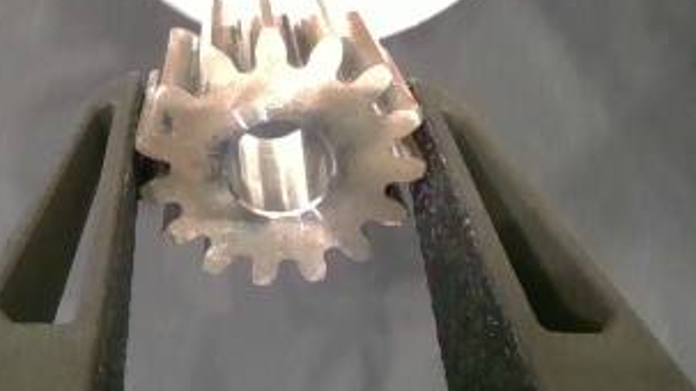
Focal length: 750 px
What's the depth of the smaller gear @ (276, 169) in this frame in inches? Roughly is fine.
4 inches
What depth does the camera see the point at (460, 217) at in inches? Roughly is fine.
4 inches
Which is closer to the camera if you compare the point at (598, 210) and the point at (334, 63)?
the point at (334, 63)
